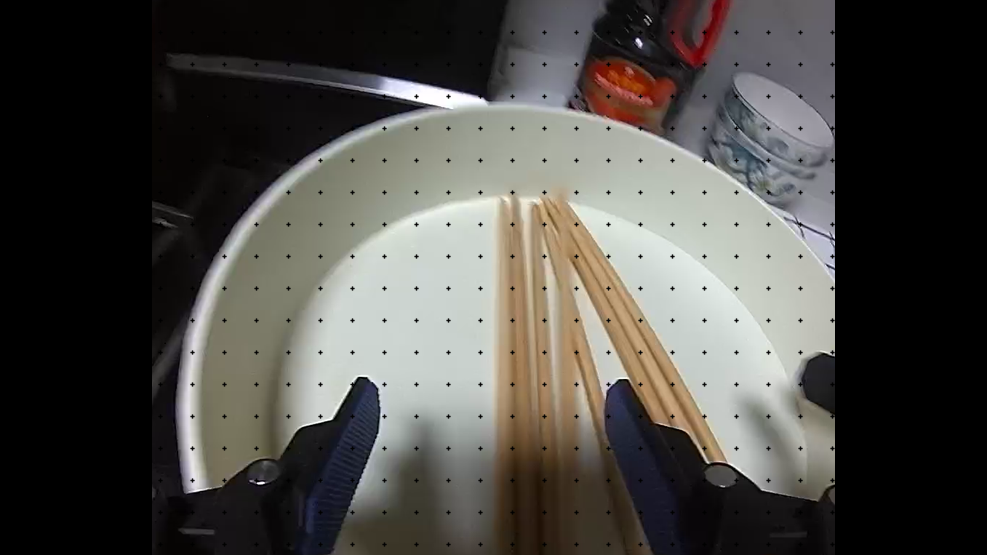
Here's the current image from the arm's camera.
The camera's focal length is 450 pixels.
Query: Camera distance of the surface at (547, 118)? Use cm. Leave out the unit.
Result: 22.8
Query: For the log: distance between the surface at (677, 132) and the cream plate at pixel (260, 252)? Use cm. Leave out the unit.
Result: 40.7
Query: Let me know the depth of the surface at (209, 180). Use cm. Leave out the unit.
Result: 18.8
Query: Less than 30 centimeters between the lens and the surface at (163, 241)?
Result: Yep.
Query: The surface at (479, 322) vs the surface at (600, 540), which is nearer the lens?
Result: surface at (600, 540)
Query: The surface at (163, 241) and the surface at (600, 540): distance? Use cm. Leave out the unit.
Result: 22.4
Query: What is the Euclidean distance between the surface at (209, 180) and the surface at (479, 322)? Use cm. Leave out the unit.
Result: 15.3
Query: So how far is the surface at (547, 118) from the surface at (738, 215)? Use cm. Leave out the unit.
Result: 12.3
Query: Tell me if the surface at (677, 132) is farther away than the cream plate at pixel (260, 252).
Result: Yep.
